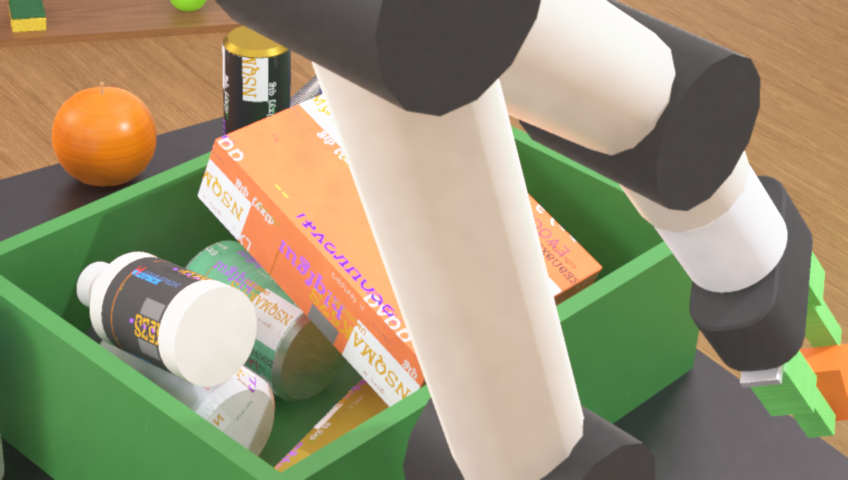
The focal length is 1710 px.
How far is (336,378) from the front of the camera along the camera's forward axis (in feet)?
3.886

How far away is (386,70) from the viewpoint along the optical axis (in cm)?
54.4

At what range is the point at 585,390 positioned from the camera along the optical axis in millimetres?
1114

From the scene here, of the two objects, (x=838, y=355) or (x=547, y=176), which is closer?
(x=838, y=355)

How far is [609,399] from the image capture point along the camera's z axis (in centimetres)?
114.5

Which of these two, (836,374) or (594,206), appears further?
(594,206)

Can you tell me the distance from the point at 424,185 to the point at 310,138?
0.513m

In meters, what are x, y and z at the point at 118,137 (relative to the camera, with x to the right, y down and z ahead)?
(-0.239, -0.080, 1.342)

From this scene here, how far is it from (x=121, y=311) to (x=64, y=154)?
0.365 m

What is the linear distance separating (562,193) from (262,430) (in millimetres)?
293

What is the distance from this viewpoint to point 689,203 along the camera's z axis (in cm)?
83.7

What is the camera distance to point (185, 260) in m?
1.213

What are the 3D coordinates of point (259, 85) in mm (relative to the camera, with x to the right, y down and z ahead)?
(-127, -119, 1323)

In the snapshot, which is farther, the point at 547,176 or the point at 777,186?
the point at 547,176

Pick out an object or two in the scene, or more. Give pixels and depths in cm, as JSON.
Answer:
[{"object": "bottle", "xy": [170, 316], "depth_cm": 99.1}]

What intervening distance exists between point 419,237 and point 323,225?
43.9 cm

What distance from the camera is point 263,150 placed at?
1107 mm

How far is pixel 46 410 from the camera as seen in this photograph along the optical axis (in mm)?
1058
